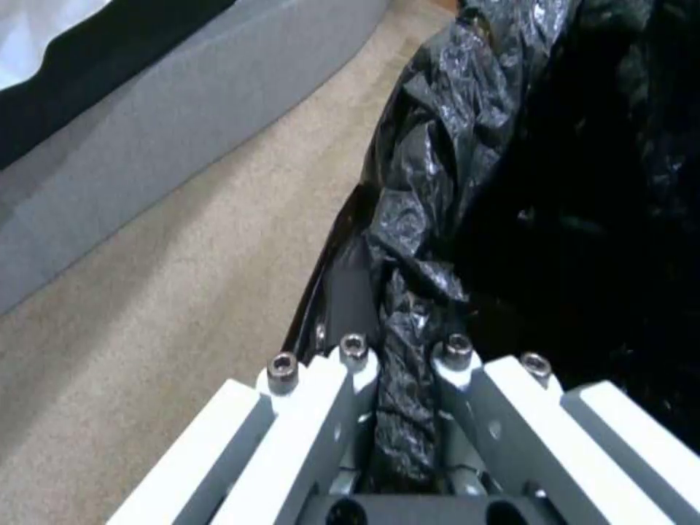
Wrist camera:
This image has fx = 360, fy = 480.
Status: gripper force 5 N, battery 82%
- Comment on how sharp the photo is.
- Slightly soft and grainy.
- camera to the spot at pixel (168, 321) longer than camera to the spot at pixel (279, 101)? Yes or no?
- no
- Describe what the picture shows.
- A white and grey gripper is at the edge of a shiny, crumpled black plastic bag above a beige floor, with a grey fabric-covered object at the upper left.
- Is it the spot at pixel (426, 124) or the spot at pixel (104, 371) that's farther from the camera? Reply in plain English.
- Of the pair the spot at pixel (426, 124) and the spot at pixel (104, 371), the one farther out is the spot at pixel (104, 371).
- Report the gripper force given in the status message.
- The gripper force is 5 N.
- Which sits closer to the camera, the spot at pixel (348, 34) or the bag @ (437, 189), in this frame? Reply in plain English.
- The spot at pixel (348, 34) and the bag @ (437, 189) differ in depth, and the closer of them is the bag @ (437, 189).
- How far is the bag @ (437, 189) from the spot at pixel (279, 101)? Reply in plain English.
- The vector from the bag @ (437, 189) to the spot at pixel (279, 101) has a length of 63.9 cm.
